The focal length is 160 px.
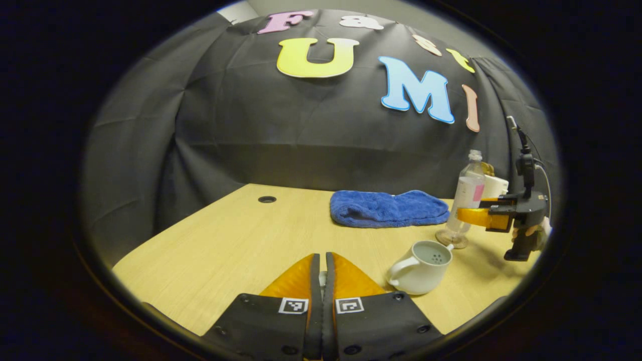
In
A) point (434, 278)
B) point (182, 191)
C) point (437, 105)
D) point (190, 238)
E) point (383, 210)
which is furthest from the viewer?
point (182, 191)

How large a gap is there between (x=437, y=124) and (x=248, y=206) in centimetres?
83.6

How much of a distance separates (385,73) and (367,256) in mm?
752

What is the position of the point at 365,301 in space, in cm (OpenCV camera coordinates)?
(2.4, 7.2, 6.2)

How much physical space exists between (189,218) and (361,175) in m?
0.600

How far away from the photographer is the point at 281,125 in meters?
0.549

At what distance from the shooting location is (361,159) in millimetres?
588

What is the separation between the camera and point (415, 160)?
578 millimetres

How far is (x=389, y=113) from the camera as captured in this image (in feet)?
1.763

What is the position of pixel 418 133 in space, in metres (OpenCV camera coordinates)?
(0.409, -0.240, 0.550)

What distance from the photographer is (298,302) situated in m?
0.063

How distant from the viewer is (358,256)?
257 mm

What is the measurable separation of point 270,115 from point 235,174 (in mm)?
312

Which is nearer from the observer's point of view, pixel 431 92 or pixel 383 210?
pixel 383 210

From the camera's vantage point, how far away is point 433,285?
0.394 feet

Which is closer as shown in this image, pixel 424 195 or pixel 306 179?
pixel 424 195

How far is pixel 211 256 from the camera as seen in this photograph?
0.671 feet
